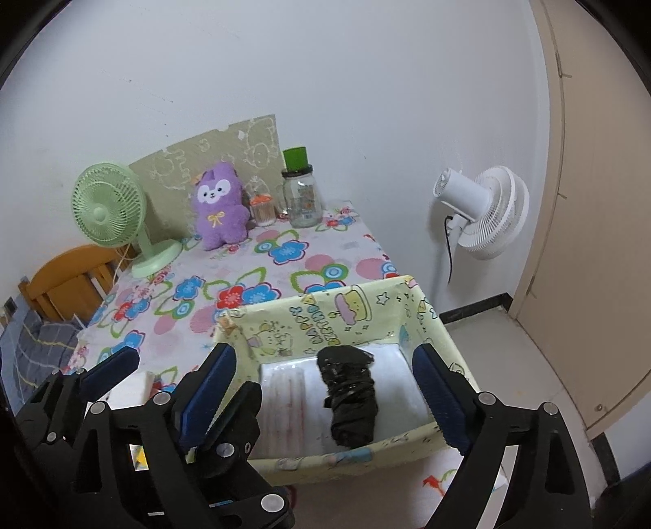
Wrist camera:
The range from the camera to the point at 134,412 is 5.7 cm.
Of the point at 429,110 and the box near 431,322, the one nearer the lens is the box near 431,322.
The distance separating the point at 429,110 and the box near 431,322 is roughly 69.0 cm.
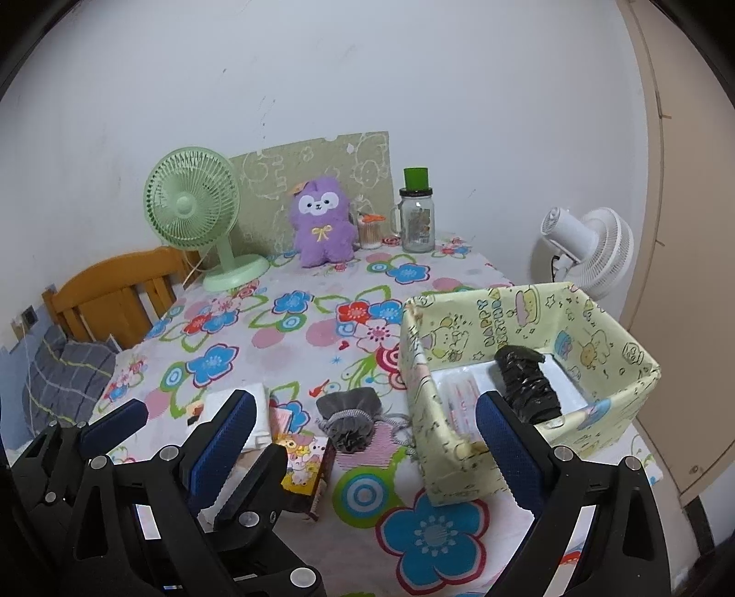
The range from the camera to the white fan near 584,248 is 57.2 cm.
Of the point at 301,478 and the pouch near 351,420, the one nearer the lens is the point at 301,478.
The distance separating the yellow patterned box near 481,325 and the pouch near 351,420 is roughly 15.2 cm.
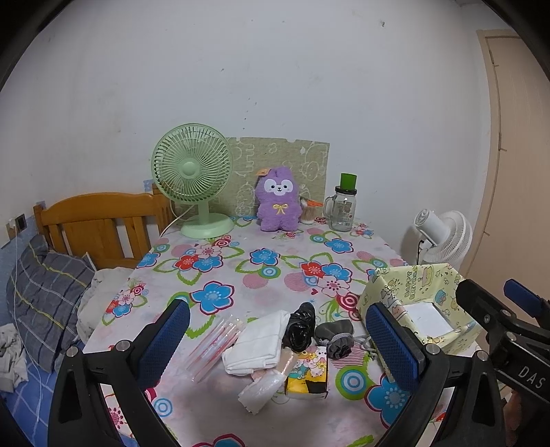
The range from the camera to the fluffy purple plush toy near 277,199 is 64.0 cm.
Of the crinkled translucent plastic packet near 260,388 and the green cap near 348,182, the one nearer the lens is the crinkled translucent plastic packet.
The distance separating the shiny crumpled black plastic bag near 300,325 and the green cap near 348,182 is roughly 51.2 cm.
